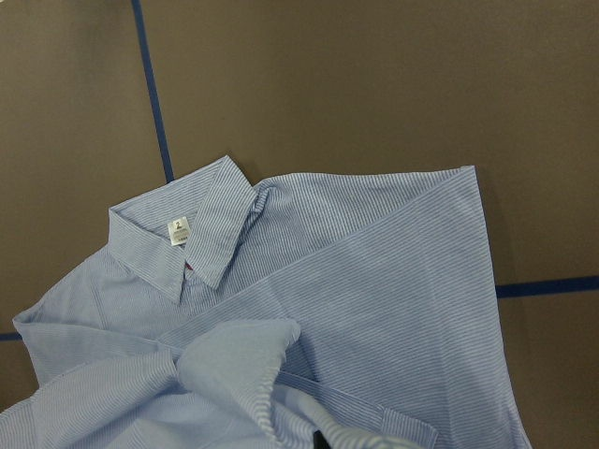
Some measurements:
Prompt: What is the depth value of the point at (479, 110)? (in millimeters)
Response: Roughly 319 mm.

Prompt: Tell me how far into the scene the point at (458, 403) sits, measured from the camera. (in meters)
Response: Roughly 0.33 m from the viewpoint.

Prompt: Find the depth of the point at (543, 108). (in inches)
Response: It's 12 in away.

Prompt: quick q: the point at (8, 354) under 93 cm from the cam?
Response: Yep

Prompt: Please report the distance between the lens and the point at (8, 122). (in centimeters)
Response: I'd say 52 cm.

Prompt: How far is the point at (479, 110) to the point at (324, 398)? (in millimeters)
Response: That's roughly 263 mm.

